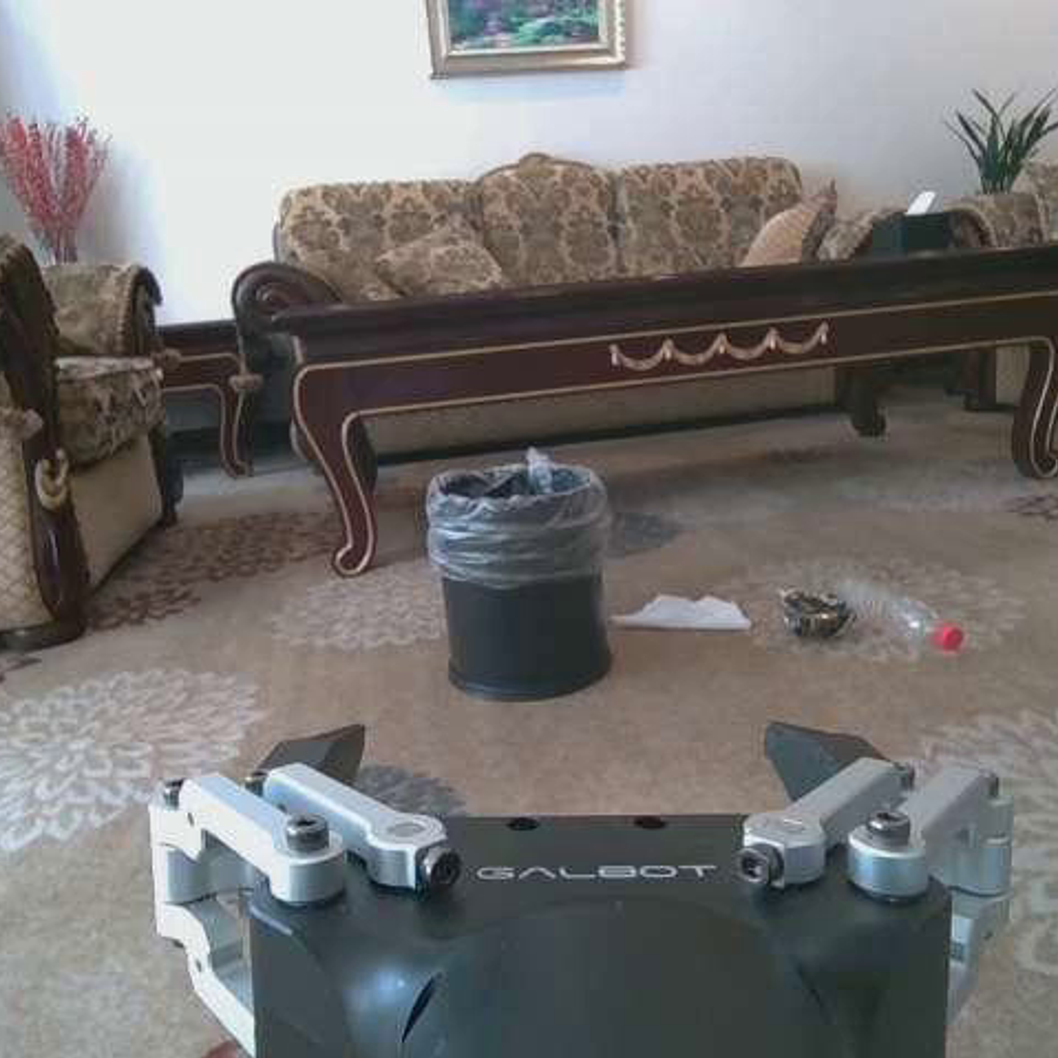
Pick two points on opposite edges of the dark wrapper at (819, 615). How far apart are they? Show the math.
Actual size ≈ 8.9 cm
Edge pixels: (784, 611), (852, 620)
Size in the image = sqrt((852 - 784)^2 + (620 - 611)^2) = 69 px
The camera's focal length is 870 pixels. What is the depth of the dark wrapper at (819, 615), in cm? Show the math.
Depth = focal length * actual size / size in the image = 870 * 8.9 / 69 = 112.2 cm
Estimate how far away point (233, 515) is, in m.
2.320
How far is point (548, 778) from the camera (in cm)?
91.9
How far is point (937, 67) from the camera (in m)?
3.696
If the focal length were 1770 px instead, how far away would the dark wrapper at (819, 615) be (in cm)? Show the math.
Depth = focal length * actual size / size in the image = 1770 * 8.9 / 69 = 228.3 cm
